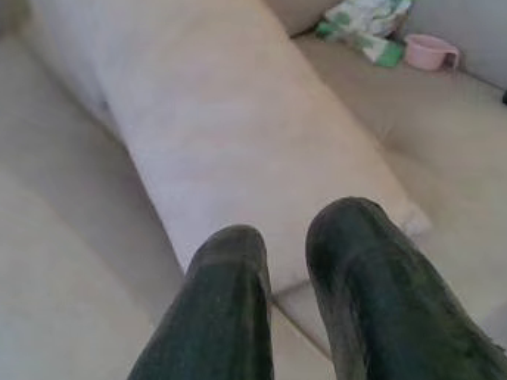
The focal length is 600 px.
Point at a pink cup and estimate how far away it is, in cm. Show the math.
Position in the image: (432, 49)
Endpoints: (405, 49), (459, 57)
Span in pixels = √((459 - 405)² + (57 - 49)²) = 55 px
Physical span ≈ 9.1 cm
Depth = focal length · physical span / span in pixels = 600 · 9.1 / 55 = 99.3 cm
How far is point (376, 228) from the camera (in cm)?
8.7
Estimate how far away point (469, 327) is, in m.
0.066
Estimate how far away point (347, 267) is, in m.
0.080
